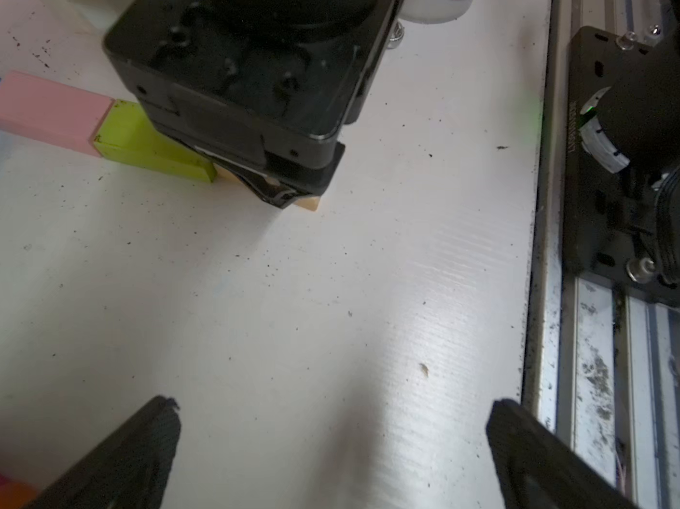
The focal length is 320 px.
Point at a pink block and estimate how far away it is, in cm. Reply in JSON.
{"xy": [45, 110], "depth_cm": 17.2}
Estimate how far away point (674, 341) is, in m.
0.173
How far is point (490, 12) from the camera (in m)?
0.259
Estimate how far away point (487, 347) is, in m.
0.165
